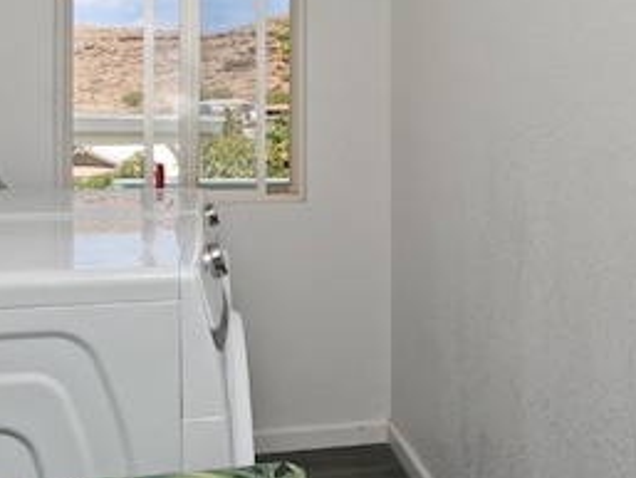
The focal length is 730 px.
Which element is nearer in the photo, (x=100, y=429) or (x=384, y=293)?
(x=100, y=429)

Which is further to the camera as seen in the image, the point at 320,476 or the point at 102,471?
the point at 320,476

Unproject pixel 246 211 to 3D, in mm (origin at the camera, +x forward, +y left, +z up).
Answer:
(2782, 261, 115)

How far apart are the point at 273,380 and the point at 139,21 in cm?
146

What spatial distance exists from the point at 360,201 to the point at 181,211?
125 centimetres

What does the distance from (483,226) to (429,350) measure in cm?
67

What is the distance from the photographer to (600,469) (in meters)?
1.38

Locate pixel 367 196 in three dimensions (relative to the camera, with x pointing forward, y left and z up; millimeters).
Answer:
(2852, -204, 175)

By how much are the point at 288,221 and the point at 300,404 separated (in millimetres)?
710

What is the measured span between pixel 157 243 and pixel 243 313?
5.61ft

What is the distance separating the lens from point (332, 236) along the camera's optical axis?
2.85m

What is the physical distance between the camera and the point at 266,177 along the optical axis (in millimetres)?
2892

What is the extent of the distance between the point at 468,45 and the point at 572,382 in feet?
3.17

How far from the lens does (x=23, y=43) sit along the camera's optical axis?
258 cm

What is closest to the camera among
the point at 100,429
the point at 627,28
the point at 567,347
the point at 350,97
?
the point at 100,429

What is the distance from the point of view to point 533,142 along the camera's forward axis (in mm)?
1587

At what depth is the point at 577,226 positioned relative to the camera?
141 cm

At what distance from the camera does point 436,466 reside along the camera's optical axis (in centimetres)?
242

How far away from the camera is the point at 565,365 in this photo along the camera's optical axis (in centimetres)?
150

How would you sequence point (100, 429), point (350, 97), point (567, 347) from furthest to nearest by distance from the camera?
point (350, 97) → point (567, 347) → point (100, 429)

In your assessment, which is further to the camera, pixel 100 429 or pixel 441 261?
pixel 441 261

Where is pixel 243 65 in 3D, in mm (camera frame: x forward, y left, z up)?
(2843, 285, 694)

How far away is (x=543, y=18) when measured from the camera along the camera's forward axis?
1504 mm
